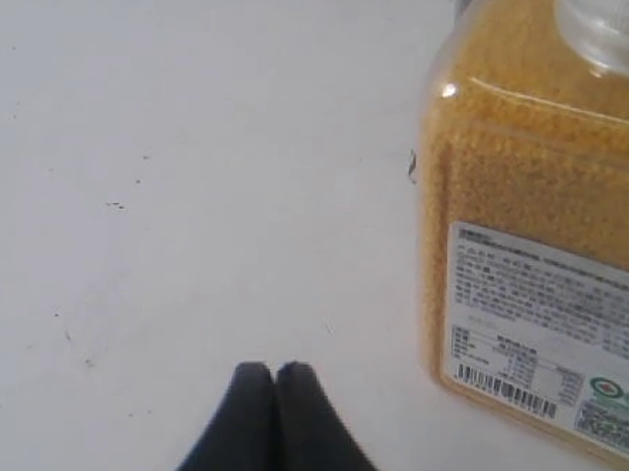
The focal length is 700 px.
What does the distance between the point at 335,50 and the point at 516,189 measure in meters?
0.239

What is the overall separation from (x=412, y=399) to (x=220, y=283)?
8.8 cm

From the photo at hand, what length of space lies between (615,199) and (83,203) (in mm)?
243

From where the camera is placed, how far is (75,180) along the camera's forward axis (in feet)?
1.069

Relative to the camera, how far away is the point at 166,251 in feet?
0.955

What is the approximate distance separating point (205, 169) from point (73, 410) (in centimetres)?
12.4

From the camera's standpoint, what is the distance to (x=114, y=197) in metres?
0.316

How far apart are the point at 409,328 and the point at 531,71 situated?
0.440 feet

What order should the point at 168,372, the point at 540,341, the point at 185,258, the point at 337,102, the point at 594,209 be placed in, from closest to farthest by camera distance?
the point at 594,209 < the point at 540,341 < the point at 168,372 < the point at 185,258 < the point at 337,102

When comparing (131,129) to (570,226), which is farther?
(131,129)

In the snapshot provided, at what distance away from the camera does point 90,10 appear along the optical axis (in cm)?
42.5

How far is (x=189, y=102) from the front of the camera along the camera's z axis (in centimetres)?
35.4

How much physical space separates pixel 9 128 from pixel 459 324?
0.269m

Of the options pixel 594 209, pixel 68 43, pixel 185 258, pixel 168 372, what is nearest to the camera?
pixel 594 209

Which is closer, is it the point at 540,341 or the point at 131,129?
the point at 540,341

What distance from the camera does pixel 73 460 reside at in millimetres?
237

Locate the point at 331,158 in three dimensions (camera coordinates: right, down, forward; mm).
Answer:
(8, -35, 316)

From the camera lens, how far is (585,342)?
17.3 centimetres

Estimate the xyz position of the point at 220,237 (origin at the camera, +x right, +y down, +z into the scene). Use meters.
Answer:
(-0.040, 0.001, 0.293)

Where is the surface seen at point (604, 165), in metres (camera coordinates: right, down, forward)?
(0.052, -0.013, 0.132)

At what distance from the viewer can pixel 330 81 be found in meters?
0.351

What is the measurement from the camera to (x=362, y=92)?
0.342 metres

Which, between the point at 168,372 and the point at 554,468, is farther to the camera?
the point at 168,372
